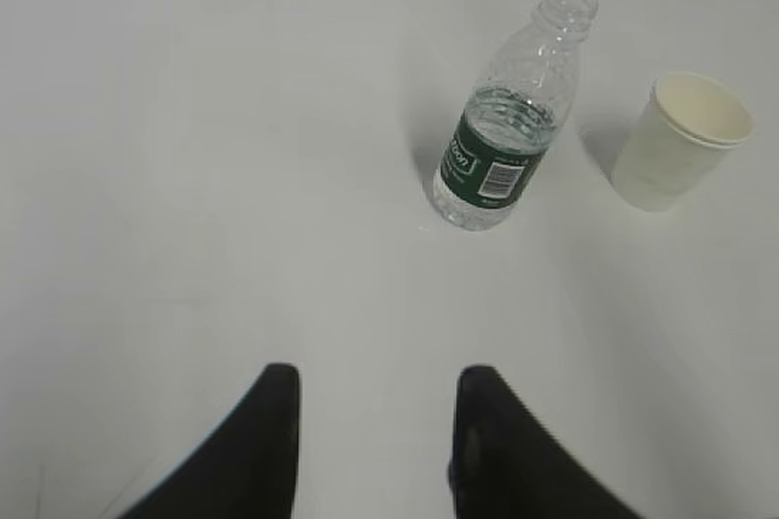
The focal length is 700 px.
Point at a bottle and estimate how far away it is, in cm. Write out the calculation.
Location: (508, 132)
Endpoints: (477, 81), (561, 131)
Apparent span = √((561 - 477)² + (131 - 81)²) = 98 px
Actual span ≈ 5.7 cm
Distance = focal length · actual span / apparent span = 700 · 5.7 / 98 = 40.7 cm
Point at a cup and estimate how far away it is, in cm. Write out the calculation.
Location: (684, 138)
Endpoints: (644, 109), (705, 176)
Apparent span = √((705 - 644)² + (176 - 109)²) = 91 px
Actual span ≈ 6.1 cm
Distance = focal length · actual span / apparent span = 700 · 6.1 / 91 = 46.9 cm
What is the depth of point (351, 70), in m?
0.554
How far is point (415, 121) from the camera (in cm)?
53.0
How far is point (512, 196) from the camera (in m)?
0.444
